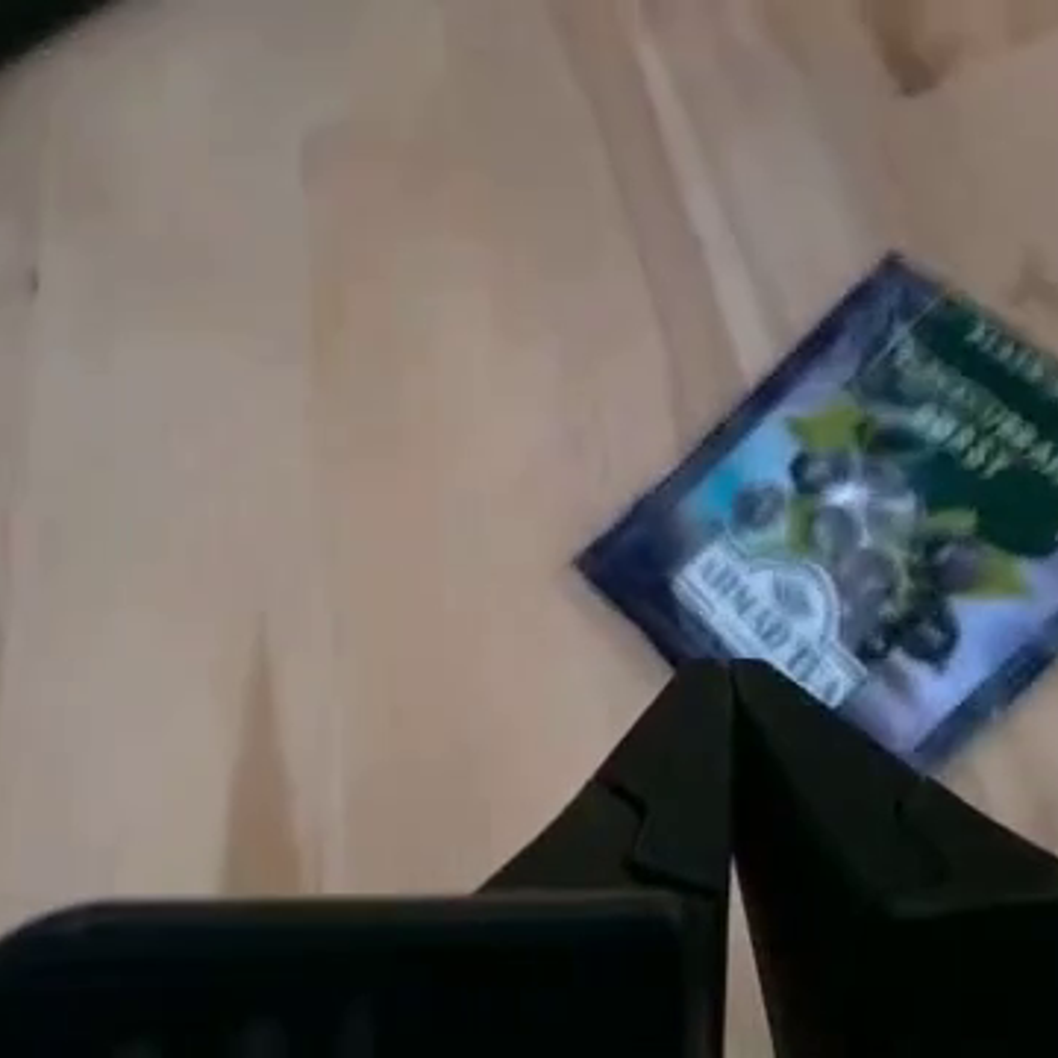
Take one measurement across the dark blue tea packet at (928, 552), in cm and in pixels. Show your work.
Physical size ~ 6.6 cm
Endpoints: (762, 380), (1043, 670)
Size in pixels = sqrt((1043 - 762)**2 + (670 - 380)**2) = 404 px
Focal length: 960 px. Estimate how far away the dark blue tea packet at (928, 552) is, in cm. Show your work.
Distance = focal length * physical size / size in pixels = 960 * 6.6 / 404 = 15.7 cm
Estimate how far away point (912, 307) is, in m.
0.160
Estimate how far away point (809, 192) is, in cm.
17.8
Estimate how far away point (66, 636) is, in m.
0.207
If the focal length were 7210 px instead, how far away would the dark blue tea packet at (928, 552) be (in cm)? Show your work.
Distance = focal length * physical size / size in pixels = 7210 * 6.6 / 404 = 117.8 cm
